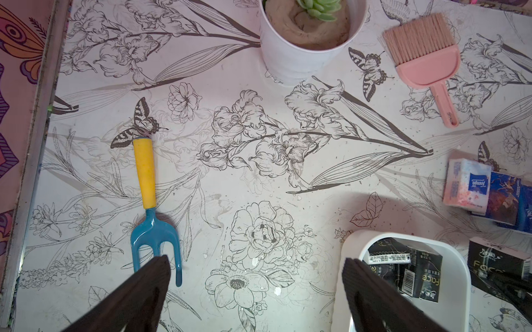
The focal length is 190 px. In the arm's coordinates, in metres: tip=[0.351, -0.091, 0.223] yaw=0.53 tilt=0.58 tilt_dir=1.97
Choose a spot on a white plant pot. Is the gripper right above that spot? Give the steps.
White plant pot: at (292, 62)
Spot straight below the gripper: (248, 210)
Offset right in the image ~ 0.053 m
Offset up in the image ~ 0.184 m
Image right, in the arm's axes = (cos(yaw), sin(yaw)) = (cos(0.53), sin(0.53)) = (0.863, 0.506)
Image up, in the arm's axes = (-sin(yaw), cos(yaw)) = (-0.506, 0.863)
Move = offset right * image right + offset up * image up = 0.053 * (0.863, 0.506) + 0.184 * (-0.506, 0.863) = (-0.047, 0.186) m
New position = tip + move = (0.351, -0.091) + (-0.047, 0.186) = (0.304, 0.095) m
Length of the move = sqrt((-0.047)**2 + 0.186**2) = 0.192 m
Lined up (within 0.02 m)? 0.192 >= 0.02, so no
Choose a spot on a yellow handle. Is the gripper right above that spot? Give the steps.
Yellow handle: at (143, 147)
Spot straight below the gripper: (248, 210)
Offset right in the image ~ -0.161 m
Offset up in the image ~ 0.093 m
Image right, in the arm's axes = (cos(yaw), sin(yaw)) = (cos(0.53), sin(0.53)) = (0.863, 0.506)
Image up, in the arm's axes = (-sin(yaw), cos(yaw)) = (-0.506, 0.863)
Move = offset right * image right + offset up * image up = -0.161 * (0.863, 0.506) + 0.093 * (-0.506, 0.863) = (-0.186, -0.001) m
New position = tip + move = (0.351, -0.091) + (-0.186, -0.001) = (0.165, -0.092) m
Length of the move = sqrt((-0.186)**2 + (-0.001)**2) = 0.186 m
Lined up (within 0.02 m)? 0.186 >= 0.02, so no
